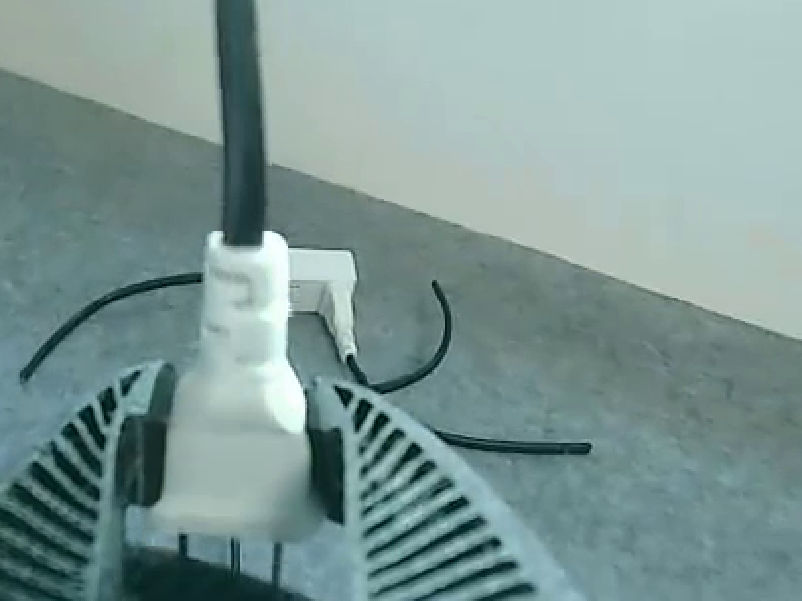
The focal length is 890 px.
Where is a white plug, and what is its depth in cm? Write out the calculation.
Pixel: (239, 450)
Endpoints: (235, 249), (235, 536)
Span in pixels = 536 - 249 = 287 px
Actual span ≈ 3.7 cm
Depth = focal length × actual span / span in pixels = 890 × 3.7 / 287 = 11.5 cm
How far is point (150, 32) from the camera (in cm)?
57.5
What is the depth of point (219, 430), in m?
0.114
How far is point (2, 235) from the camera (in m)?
0.470
